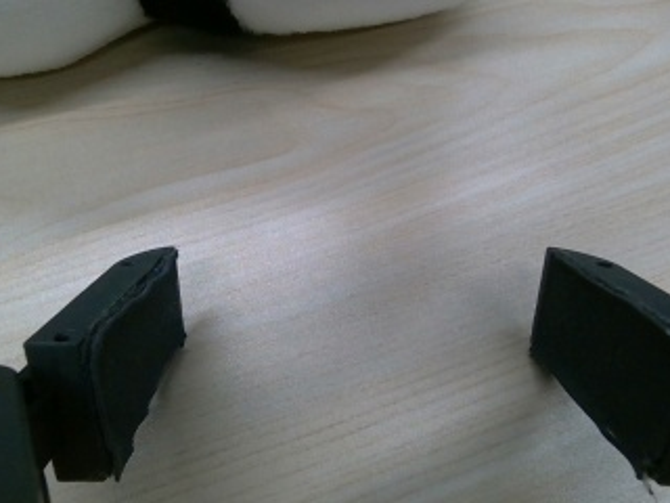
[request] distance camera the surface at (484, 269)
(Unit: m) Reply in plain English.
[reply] 0.114 meters from the camera.
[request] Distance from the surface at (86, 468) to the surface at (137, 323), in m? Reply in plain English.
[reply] Looks like 0.021 meters.
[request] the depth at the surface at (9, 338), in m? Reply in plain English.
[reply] The camera is 0.102 meters from the surface at (9, 338).
